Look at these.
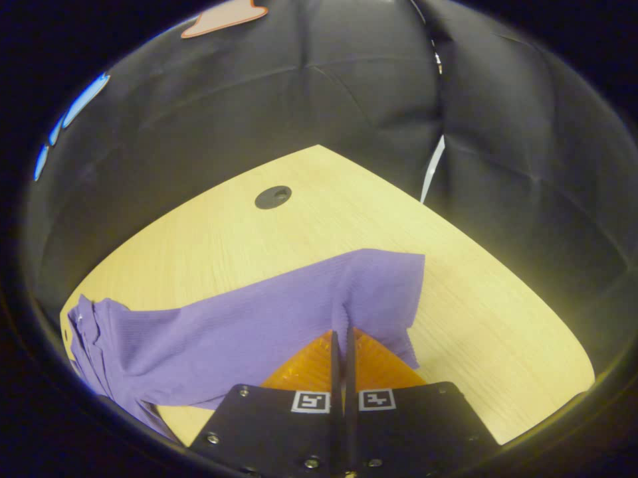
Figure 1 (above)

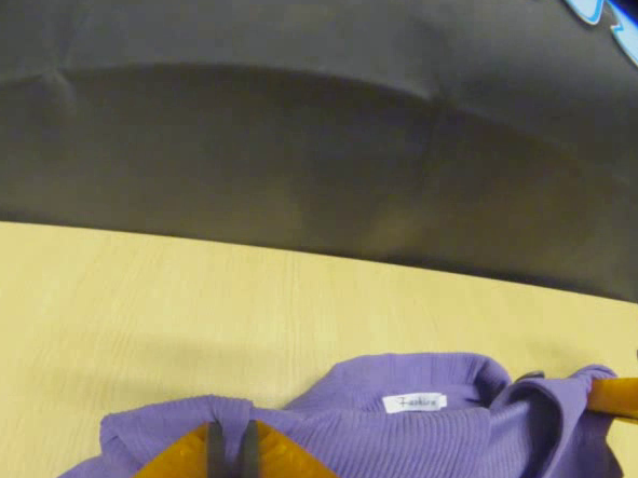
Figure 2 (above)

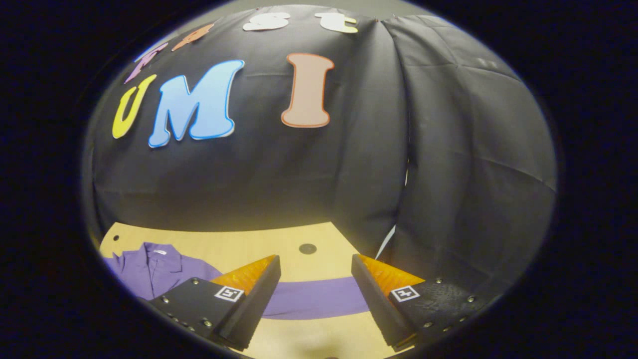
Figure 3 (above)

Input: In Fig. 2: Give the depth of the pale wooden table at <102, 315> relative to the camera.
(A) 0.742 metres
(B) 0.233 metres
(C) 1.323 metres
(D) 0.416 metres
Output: B
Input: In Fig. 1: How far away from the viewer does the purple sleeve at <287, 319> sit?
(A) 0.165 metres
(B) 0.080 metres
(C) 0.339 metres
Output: A
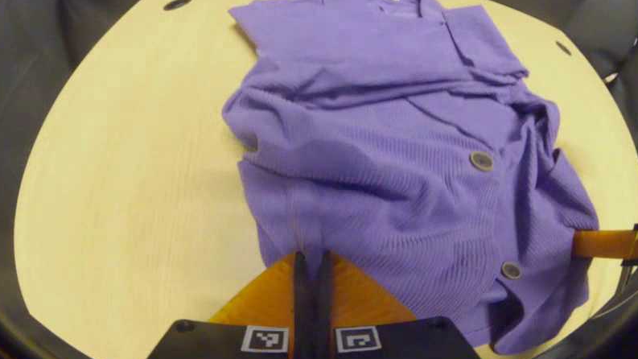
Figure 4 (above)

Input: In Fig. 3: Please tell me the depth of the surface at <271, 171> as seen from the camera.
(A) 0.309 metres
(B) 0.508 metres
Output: B
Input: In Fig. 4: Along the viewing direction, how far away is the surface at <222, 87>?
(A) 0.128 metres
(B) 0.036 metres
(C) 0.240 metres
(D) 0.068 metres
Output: C
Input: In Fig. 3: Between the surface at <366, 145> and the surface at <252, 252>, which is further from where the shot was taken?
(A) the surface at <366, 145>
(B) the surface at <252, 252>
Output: A
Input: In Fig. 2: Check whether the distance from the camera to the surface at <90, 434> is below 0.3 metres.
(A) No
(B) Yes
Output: B
